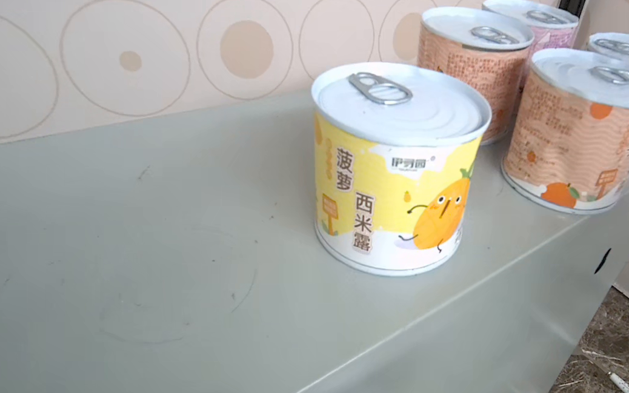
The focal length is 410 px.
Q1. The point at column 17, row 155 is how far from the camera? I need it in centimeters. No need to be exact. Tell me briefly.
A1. Around 25 cm.

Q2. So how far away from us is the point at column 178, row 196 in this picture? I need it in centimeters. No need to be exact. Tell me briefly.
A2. Looks like 22 cm.

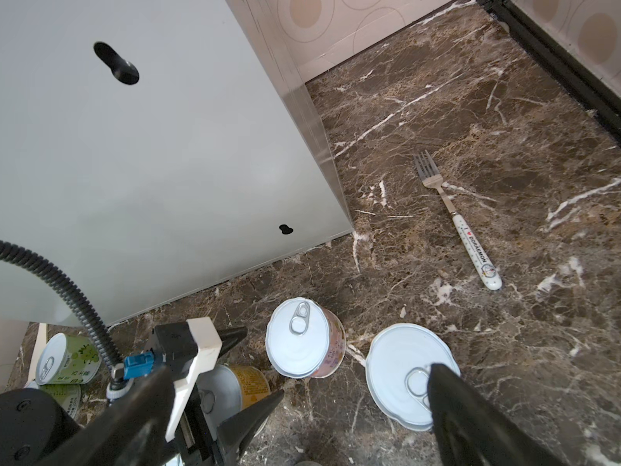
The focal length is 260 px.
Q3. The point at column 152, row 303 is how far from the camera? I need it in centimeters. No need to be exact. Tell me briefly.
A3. Around 44 cm.

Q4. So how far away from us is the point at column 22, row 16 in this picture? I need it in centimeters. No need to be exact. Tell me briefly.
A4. Looks like 12 cm.

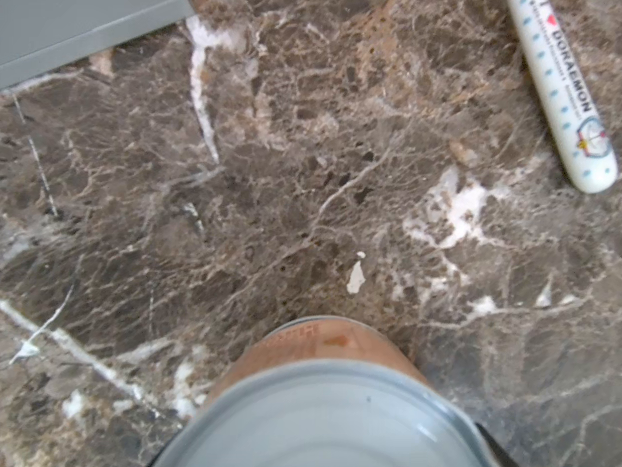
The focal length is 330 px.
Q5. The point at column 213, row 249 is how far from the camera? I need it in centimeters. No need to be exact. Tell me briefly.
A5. Around 13 cm.

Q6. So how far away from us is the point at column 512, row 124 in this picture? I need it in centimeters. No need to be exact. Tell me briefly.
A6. Looks like 13 cm.

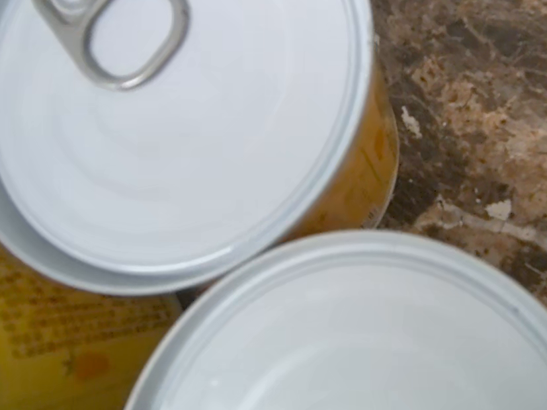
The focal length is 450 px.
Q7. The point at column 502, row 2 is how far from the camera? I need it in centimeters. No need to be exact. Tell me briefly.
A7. Around 12 cm.

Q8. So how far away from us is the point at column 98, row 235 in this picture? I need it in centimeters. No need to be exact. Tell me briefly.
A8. Looks like 8 cm.

